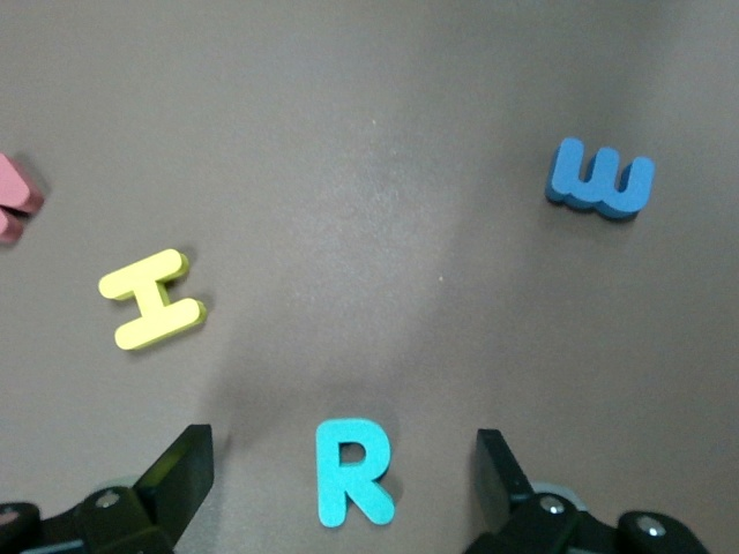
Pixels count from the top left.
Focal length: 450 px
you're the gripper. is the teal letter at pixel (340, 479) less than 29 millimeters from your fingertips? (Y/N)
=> Y.
